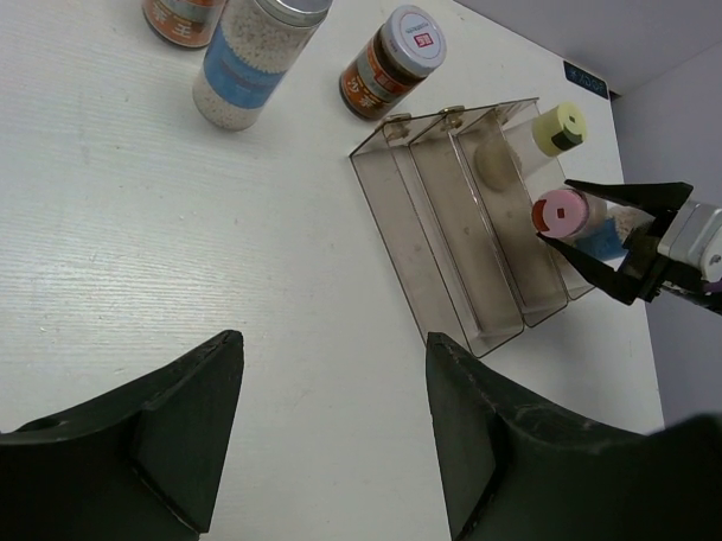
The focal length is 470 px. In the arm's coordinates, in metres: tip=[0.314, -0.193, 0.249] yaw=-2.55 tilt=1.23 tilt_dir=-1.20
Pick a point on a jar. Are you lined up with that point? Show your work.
Jar: pixel (407, 50)
Where the gripper would land if lowered vertically: (175, 388)
Offset right in the image ≈ 0.139 m
Offset up in the image ≈ 0.282 m
Image right, in the arm's axes = (cos(yaw), sin(yaw)) = (cos(-2.55), sin(-2.55)) = (-0.830, -0.558)
Image up, in the arm's axes = (-sin(yaw), cos(yaw)) = (0.558, -0.830)
Move = offset right * image right + offset up * image up = 0.139 * (-0.830, -0.558) + 0.282 * (0.558, -0.830) = (0.042, -0.312) m
Goal = tip + move = (0.314, -0.193) + (0.042, -0.312) = (0.356, -0.505) m
Length of the move = sqrt(0.042^2 + (-0.312)^2) = 0.315 m
Lined up (within 0.02 m)? 0.315 >= 0.02, so no
